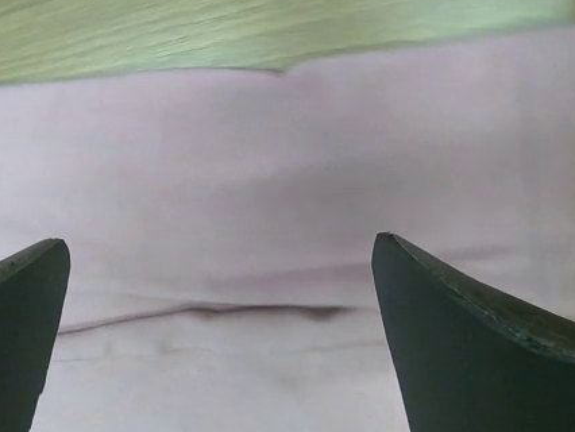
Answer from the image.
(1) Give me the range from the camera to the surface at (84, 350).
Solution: 25.9 centimeters
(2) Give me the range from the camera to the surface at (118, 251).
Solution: 24.2 centimeters
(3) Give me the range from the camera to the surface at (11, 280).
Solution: 10.8 centimeters
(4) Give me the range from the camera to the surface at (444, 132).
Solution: 20.6 centimeters
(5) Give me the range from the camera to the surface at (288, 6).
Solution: 20.2 centimeters
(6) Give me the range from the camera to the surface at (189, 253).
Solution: 23.6 centimeters
